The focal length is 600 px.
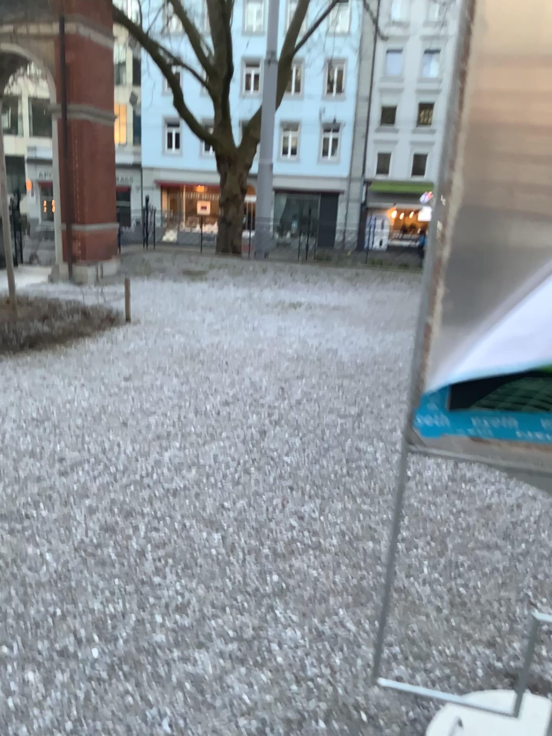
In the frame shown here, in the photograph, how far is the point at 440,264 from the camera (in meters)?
1.39

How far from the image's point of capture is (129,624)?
2211 millimetres

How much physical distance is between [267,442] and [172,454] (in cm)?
64

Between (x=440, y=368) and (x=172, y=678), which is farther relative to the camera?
(x=172, y=678)

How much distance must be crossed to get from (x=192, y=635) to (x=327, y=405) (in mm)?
2774

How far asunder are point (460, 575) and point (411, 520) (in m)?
0.47

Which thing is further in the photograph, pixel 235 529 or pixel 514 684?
pixel 235 529

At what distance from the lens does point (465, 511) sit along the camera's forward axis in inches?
125

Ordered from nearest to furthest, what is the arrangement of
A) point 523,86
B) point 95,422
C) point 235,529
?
1. point 523,86
2. point 235,529
3. point 95,422

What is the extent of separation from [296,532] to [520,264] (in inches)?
77.0

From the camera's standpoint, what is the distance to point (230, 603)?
236 centimetres

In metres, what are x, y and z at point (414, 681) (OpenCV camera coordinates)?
(0.47, 1.09, 2.05)

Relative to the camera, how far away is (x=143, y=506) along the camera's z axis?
10.1ft

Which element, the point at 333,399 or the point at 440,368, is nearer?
the point at 440,368

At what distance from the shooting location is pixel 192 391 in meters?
4.98

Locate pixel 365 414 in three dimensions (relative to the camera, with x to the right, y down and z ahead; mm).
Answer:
(690, 413, 4613)

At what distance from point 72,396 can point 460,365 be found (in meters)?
3.97

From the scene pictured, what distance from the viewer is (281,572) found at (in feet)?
8.50

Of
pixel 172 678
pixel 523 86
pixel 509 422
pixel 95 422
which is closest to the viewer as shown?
pixel 523 86

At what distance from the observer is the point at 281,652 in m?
2.12

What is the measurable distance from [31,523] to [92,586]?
64 centimetres

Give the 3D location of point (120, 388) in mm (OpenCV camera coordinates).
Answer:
(-1274, 233, 4992)

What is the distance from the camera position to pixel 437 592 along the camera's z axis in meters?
2.52
